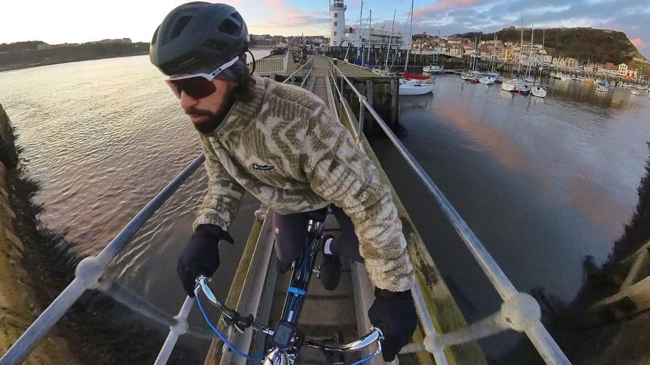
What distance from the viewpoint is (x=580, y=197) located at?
14.5 meters

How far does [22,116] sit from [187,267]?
3278 cm

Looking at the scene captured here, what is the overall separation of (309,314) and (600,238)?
1469 centimetres

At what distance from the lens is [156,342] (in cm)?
689

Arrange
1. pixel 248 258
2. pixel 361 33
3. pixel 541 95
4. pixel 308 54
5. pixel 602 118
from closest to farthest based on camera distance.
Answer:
pixel 248 258, pixel 602 118, pixel 541 95, pixel 308 54, pixel 361 33

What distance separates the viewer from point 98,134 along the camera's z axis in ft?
59.6

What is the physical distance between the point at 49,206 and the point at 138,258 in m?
6.61

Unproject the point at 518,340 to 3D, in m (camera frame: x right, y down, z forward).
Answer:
(5.03, 4.10, 7.41)

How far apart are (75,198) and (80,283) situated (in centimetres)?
1465

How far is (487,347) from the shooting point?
7.27m

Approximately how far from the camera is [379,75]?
62.8 ft

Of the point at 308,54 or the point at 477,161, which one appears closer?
the point at 477,161

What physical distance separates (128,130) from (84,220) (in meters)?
9.91

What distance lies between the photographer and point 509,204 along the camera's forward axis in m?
12.9

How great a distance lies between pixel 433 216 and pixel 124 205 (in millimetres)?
12171

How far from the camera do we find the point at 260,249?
9.44 ft

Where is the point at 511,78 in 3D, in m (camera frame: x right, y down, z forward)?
(36.87, -20.51, 56.25)

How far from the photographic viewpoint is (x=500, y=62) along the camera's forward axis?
3140 inches

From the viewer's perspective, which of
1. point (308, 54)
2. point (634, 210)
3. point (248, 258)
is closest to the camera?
point (248, 258)

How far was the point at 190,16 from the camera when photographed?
1.09 meters

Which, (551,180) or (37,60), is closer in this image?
(551,180)

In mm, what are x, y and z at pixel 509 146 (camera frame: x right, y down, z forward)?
(13066, -2543, 20188)
